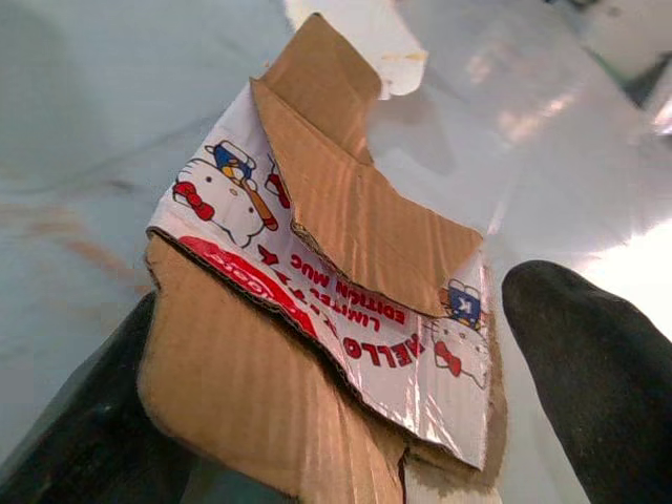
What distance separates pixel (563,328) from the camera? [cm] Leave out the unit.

7.8

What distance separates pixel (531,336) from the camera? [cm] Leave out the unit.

8.7

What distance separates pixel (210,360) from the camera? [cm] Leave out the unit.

6.2

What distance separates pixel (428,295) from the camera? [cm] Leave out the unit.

12.4

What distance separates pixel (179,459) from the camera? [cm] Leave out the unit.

6.5

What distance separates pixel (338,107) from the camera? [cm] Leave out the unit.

15.9

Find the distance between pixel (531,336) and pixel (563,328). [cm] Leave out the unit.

0.9

